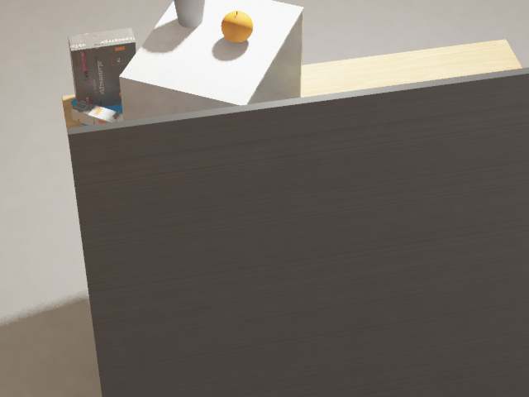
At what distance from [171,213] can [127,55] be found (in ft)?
2.27

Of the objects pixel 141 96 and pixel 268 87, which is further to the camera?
pixel 268 87

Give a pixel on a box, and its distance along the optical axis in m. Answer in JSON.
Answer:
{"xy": [100, 64], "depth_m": 3.390}

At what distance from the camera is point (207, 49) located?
3.17 metres

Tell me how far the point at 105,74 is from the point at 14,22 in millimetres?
1695

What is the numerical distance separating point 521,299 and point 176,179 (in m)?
1.04

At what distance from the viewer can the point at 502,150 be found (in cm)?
293.5

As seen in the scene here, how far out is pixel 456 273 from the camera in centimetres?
319.2

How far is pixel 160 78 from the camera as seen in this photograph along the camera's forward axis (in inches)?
121.62

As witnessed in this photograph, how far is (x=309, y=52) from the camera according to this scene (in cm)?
485.7

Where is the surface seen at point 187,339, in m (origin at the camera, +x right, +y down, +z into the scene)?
(-0.186, 0.340, 3.149)

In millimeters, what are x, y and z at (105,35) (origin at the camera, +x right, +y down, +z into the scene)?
(-412, -423, 3387)

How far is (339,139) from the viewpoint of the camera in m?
2.81

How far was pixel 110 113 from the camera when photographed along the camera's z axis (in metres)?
3.41

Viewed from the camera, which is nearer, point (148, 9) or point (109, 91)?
point (109, 91)

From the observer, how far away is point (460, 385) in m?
3.52

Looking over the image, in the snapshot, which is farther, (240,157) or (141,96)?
(141,96)

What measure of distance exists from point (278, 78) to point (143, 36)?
5.115ft
